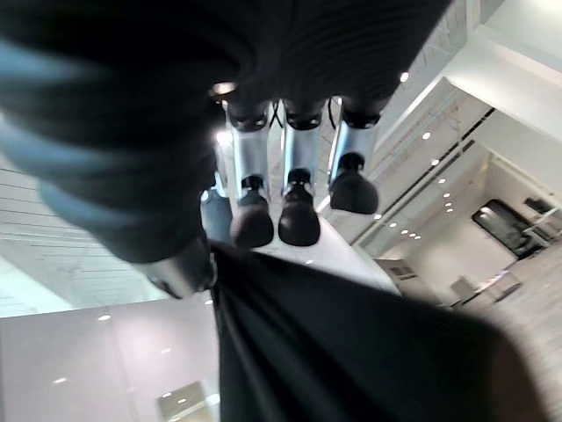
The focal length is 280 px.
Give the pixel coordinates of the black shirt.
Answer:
(351, 351)

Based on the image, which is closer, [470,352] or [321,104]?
[470,352]

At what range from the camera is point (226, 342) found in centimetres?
8.3

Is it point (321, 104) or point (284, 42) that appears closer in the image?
point (284, 42)

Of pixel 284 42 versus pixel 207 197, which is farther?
pixel 207 197

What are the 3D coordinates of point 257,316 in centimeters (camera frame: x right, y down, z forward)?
(-0.3, 2.6, 7.9)

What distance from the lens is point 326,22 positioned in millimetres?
68

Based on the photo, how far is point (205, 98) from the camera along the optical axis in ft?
0.207

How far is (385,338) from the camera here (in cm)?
6.4

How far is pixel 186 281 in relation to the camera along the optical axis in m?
0.095

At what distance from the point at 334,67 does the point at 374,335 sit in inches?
2.93

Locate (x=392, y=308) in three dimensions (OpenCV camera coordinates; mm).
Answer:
(30, 20, 68)

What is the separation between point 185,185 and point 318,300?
47mm

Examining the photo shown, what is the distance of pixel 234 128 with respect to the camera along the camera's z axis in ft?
0.460

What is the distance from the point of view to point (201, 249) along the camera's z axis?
9.2cm

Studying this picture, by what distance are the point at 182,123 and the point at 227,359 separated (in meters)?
0.065

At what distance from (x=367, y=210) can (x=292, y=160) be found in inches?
1.93

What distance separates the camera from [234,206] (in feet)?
0.523
